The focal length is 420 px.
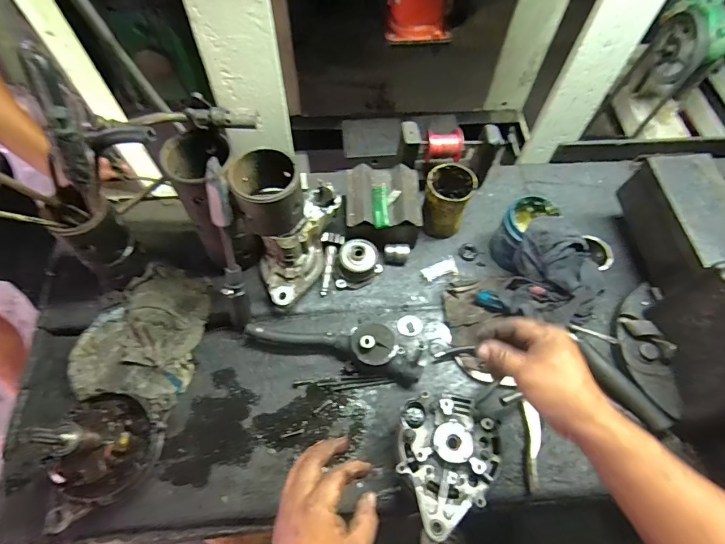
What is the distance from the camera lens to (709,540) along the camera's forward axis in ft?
1.106

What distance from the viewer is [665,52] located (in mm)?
865

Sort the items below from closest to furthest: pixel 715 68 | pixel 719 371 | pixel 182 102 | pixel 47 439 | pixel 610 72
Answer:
pixel 47 439 < pixel 719 371 < pixel 610 72 < pixel 715 68 < pixel 182 102

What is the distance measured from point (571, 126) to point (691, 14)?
0.846ft

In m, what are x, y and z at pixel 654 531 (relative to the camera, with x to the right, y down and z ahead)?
(0.253, 0.225, 0.366)

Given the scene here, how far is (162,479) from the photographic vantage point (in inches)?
22.78

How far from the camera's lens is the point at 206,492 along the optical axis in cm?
57.3

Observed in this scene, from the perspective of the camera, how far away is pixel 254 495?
57.1cm

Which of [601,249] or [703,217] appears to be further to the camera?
[601,249]

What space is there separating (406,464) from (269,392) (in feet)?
0.791

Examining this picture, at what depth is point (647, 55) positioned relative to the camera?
0.913 metres

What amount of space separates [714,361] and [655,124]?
63.9 cm

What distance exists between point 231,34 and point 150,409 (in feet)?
1.919

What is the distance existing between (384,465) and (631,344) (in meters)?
0.412

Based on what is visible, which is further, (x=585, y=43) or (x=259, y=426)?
(x=585, y=43)

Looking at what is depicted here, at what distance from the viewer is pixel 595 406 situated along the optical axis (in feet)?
1.300

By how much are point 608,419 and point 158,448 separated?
0.530 meters

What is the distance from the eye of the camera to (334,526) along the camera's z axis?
380 millimetres

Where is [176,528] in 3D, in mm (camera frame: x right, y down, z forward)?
(-251, 346, 567)

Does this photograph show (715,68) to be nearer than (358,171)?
No

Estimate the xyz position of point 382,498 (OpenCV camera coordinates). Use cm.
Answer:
(2.7, 30.9, 57.4)

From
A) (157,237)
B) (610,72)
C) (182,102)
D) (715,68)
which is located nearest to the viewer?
(157,237)

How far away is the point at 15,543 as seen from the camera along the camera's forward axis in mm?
548
